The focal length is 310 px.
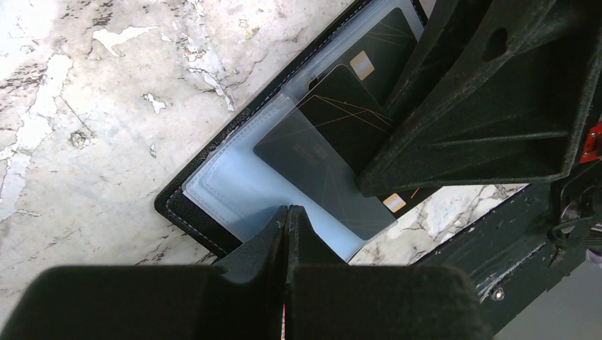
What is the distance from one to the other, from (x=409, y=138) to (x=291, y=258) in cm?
7.1

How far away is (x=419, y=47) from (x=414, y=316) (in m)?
0.13

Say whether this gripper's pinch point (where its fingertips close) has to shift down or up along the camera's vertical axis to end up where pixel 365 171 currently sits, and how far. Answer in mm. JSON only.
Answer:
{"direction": "up", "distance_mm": 19}

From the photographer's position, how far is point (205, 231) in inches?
5.39

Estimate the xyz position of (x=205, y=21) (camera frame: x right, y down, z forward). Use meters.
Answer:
(-0.039, -0.061, 0.122)

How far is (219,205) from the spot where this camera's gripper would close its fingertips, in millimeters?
33

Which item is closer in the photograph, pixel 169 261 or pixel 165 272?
pixel 165 272

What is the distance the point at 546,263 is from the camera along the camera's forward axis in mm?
283

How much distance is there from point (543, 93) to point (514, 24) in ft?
0.13

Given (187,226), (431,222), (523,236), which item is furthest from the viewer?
(523,236)

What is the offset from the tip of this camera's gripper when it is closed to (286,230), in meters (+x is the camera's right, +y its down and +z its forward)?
(0.001, 0.002, -0.039)

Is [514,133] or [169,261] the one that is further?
[169,261]

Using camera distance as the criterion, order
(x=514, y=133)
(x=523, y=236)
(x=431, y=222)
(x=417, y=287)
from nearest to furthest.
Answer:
1. (x=417, y=287)
2. (x=514, y=133)
3. (x=431, y=222)
4. (x=523, y=236)

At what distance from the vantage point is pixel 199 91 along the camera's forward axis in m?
0.13

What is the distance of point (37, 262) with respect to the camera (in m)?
0.12

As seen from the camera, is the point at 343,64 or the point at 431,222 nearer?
the point at 343,64

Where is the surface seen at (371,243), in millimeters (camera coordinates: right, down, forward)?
(41, 42, 188)

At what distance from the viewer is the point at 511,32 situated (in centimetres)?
8.5

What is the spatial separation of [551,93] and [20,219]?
0.640 feet

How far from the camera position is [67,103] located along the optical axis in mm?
109

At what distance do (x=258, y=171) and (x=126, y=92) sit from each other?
60 millimetres

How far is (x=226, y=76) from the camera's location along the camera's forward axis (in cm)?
13.1

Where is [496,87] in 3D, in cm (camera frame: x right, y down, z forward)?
(6.9, -3.1, 10.9)

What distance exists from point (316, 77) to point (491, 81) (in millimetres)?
69

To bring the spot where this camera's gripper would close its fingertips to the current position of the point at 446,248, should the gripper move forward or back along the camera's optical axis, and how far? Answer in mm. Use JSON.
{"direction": "forward", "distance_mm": 72}

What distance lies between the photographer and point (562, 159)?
0.11 metres

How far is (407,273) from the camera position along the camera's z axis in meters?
0.03
